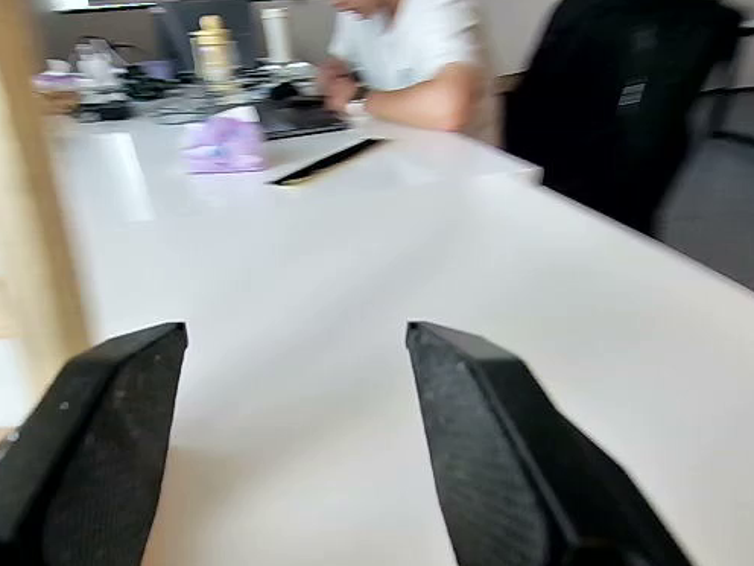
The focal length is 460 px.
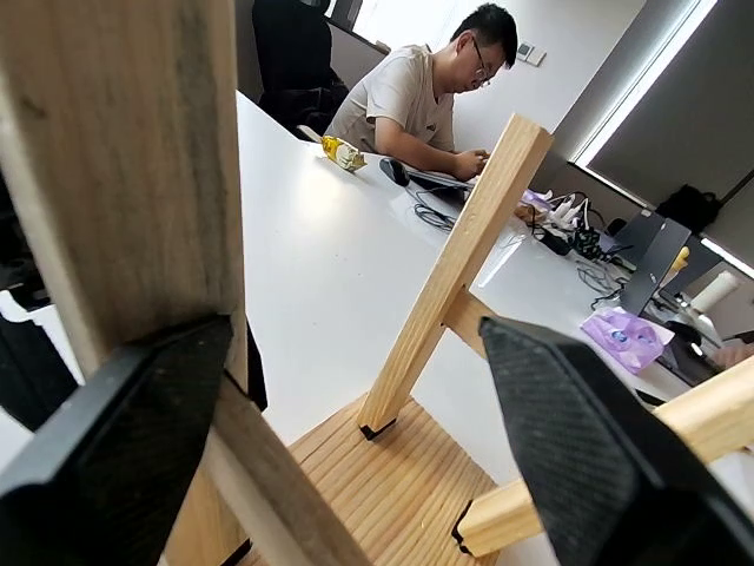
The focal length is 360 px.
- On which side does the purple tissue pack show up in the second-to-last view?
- Left
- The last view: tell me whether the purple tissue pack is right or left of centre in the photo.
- Right
